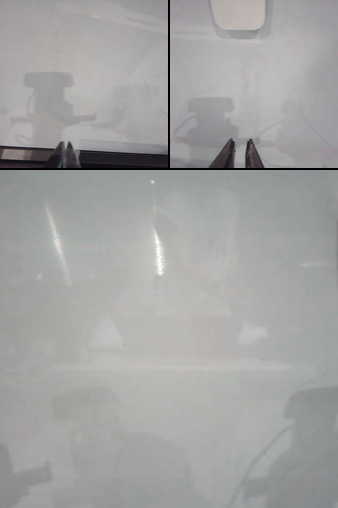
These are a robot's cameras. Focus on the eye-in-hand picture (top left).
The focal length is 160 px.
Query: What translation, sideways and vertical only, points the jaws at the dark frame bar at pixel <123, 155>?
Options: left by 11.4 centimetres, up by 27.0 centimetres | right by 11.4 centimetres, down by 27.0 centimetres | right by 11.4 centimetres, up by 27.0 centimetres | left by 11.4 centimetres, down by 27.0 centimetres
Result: right by 11.4 centimetres, down by 27.0 centimetres
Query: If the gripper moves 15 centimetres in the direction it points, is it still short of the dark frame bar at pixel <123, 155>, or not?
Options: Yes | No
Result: Yes
